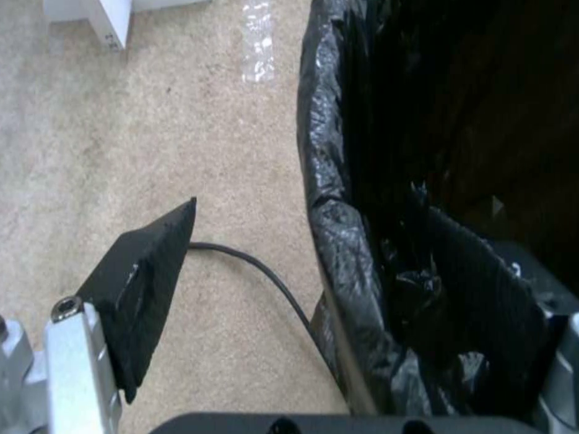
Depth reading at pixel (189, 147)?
42.4 centimeters
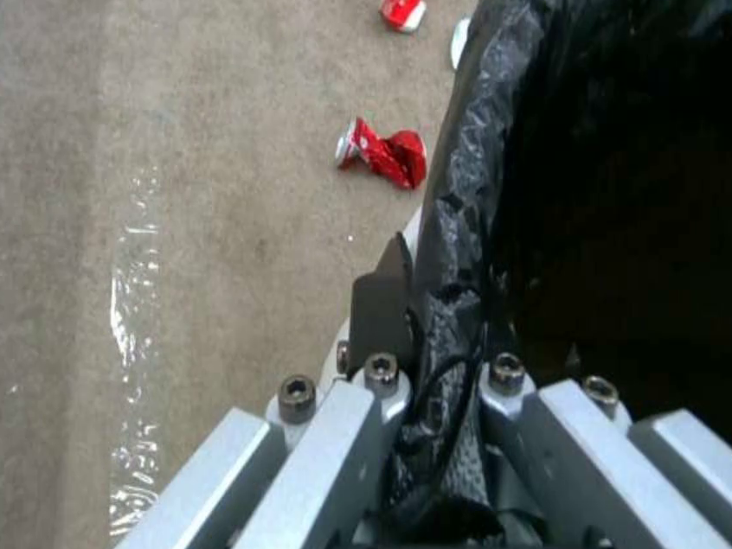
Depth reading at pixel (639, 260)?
20.5 centimeters
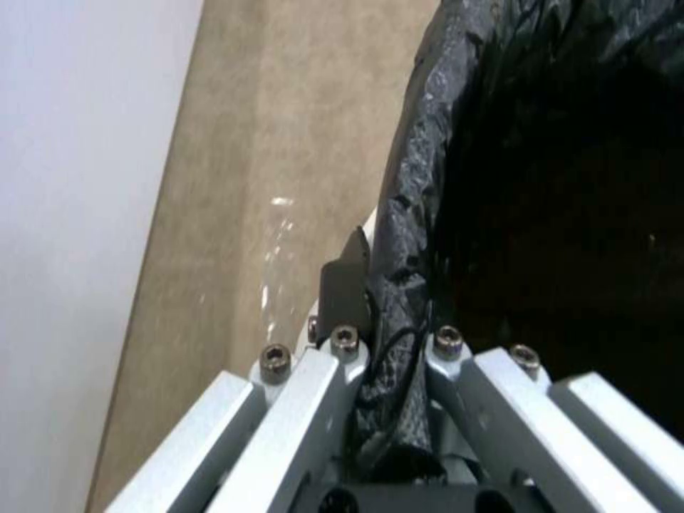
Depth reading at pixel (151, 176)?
53.2 centimeters
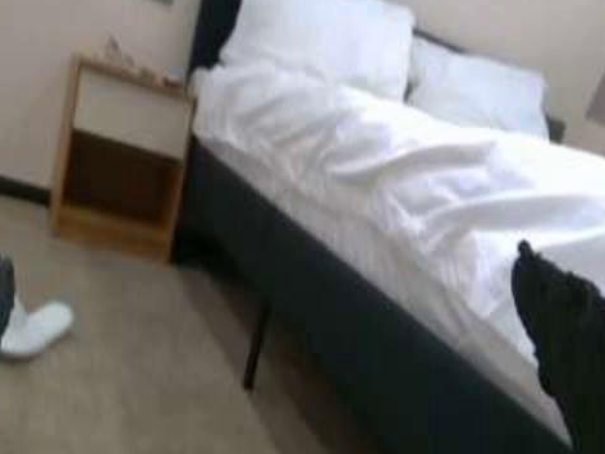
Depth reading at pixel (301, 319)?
132.3 centimeters
